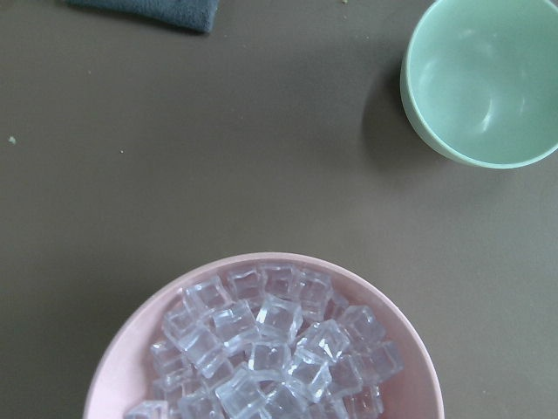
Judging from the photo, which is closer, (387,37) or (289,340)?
(289,340)

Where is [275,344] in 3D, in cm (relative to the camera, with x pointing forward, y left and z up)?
(26.1, 0.3, -8.8)

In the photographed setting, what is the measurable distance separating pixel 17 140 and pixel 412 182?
31.6 centimetres

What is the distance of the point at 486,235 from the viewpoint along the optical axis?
1.109ft

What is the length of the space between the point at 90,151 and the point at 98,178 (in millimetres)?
22

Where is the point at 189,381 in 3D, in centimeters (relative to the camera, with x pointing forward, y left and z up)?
(27.2, 6.1, -11.7)

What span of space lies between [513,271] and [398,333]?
15.4 cm

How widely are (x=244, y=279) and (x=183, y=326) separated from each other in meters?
0.05

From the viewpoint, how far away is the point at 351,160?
33.2 centimetres

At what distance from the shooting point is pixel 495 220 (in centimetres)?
33.9

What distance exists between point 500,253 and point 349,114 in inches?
6.77

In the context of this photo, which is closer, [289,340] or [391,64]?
[289,340]

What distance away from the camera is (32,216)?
31.1 cm

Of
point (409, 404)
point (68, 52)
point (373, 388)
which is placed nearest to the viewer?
point (409, 404)

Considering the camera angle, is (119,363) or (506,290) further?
(506,290)

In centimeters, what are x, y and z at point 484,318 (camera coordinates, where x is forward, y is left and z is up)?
(33.5, -17.0, -9.1)

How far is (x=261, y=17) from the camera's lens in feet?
1.08

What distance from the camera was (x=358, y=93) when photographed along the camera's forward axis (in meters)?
0.33

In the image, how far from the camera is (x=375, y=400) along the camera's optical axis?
0.28 meters

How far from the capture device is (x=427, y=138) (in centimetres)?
29.3

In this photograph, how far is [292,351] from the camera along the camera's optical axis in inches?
10.29

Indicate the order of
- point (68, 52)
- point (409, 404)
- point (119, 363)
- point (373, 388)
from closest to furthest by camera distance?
point (119, 363) < point (409, 404) < point (373, 388) < point (68, 52)

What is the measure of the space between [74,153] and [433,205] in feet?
0.96
